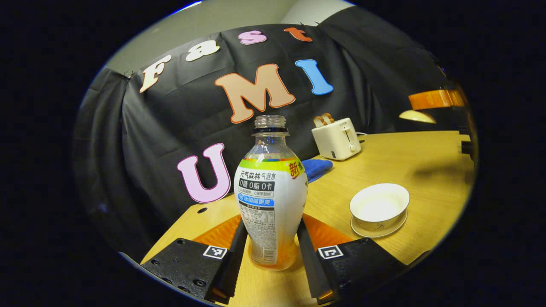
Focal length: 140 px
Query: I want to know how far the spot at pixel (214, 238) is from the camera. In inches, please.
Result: 3.2 in
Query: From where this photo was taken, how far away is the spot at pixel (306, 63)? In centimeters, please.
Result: 64.9 cm
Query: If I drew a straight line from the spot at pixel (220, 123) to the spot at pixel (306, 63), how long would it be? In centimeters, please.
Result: 66.9 cm
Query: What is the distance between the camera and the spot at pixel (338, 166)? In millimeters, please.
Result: 465 mm
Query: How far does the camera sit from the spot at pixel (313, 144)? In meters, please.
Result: 0.735 m
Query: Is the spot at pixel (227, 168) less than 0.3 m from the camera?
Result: No
